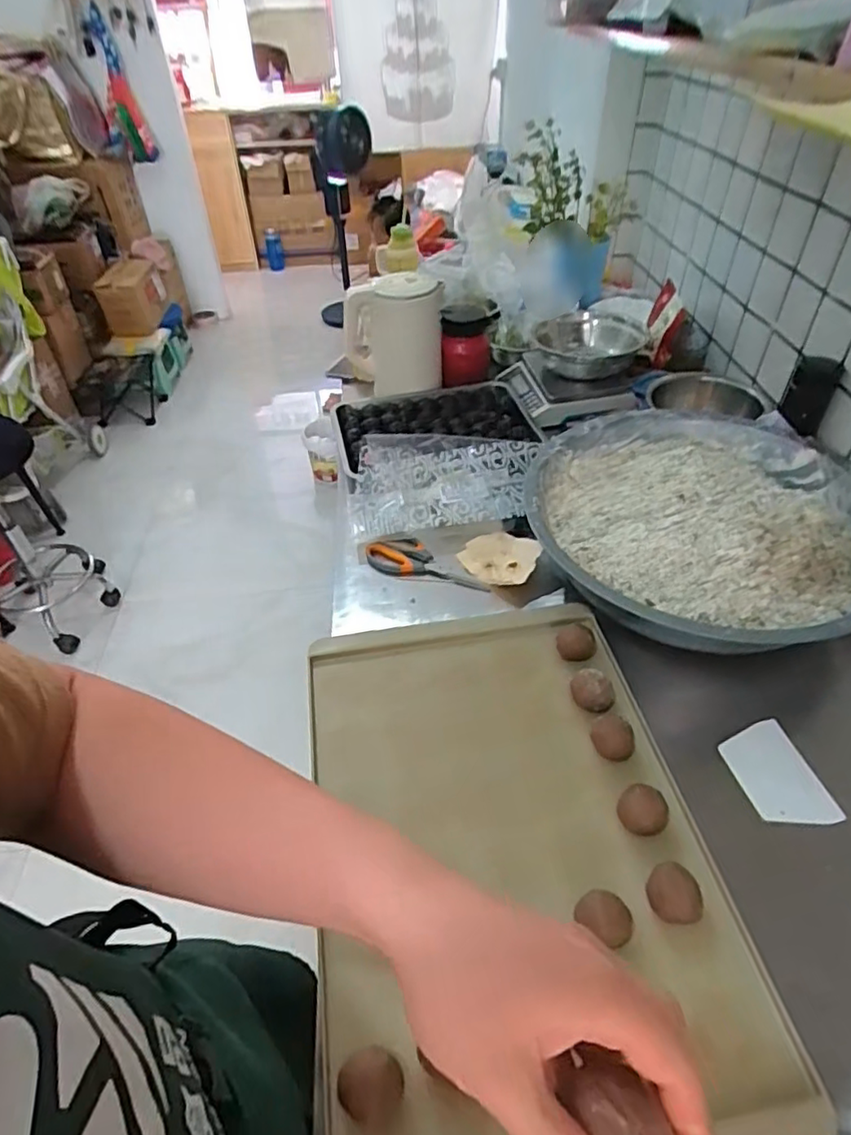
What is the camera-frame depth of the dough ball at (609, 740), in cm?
69.7
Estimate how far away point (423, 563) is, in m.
0.942
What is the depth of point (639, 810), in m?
0.623
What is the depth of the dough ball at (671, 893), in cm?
58.5
